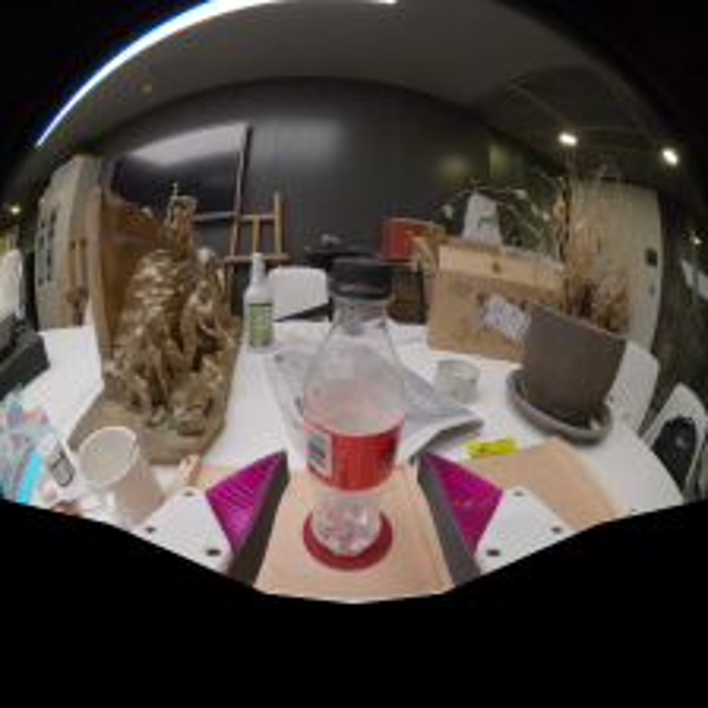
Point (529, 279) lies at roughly 59.3 centimetres from the camera.
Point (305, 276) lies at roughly 149.0 centimetres from the camera.
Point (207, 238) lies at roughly 192.7 centimetres from the camera.
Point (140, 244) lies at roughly 39.5 centimetres from the camera.
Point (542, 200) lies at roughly 246.2 centimetres from the camera.
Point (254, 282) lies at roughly 57.2 centimetres from the camera.
